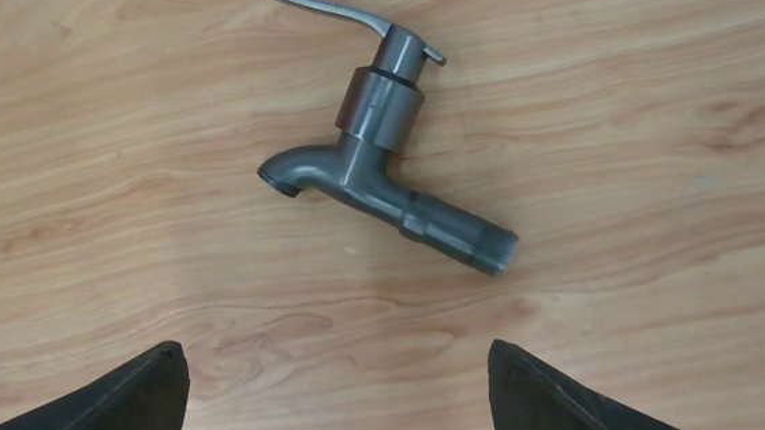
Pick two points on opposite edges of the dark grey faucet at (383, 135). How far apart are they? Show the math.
Physical size ≈ 6.7 cm
Edge pixels: (355, 207), (421, 39)
Size in the image = sqrt((421 - 355)^2 + (207 - 39)^2) = 180 px
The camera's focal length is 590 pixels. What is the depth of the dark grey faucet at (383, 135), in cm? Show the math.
Depth = focal length * physical size / size in the image = 590 * 6.7 / 180 = 22.0 cm
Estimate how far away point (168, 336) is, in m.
0.268
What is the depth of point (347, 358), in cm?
25.2
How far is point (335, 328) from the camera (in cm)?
25.3
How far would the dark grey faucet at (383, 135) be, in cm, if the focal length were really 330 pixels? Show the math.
Depth = focal length * physical size / size in the image = 330 * 6.7 / 180 = 12.3 cm
